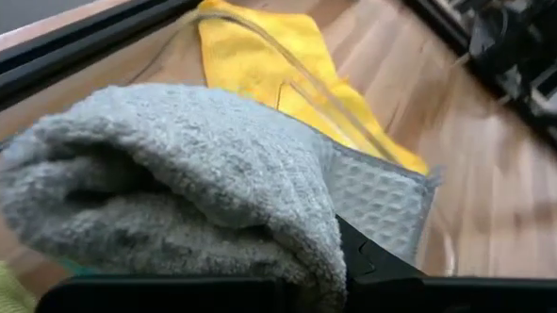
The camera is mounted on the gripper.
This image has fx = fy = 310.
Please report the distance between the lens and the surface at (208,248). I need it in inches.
2.5in

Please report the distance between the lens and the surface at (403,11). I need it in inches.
21.1in

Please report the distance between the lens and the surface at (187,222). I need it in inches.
2.6in

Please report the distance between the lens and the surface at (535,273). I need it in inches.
14.7in

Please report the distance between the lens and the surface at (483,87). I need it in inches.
22.1in

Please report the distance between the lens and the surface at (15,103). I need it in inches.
7.0in

